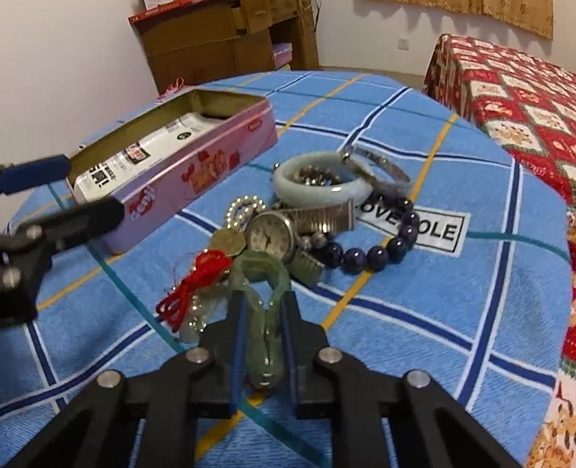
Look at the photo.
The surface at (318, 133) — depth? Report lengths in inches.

11.0

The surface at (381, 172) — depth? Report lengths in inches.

8.8

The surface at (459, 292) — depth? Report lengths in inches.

5.4

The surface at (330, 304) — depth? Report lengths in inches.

6.0

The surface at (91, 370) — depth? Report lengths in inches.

4.9

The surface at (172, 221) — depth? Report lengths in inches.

8.7

